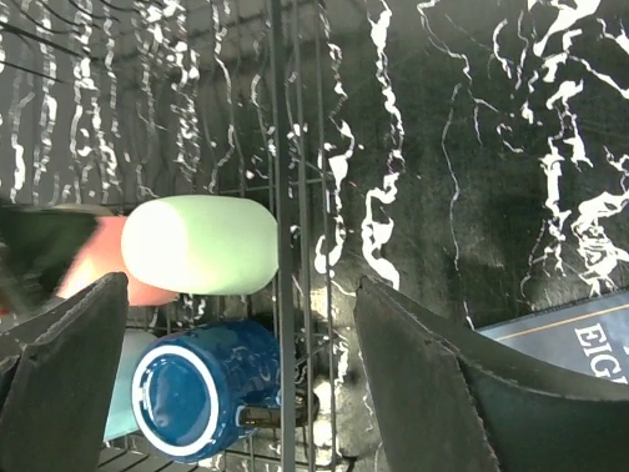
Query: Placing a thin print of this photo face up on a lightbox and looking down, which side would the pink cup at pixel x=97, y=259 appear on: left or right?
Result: Left.
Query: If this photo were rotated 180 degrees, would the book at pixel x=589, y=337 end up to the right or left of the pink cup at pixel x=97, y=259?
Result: Left.
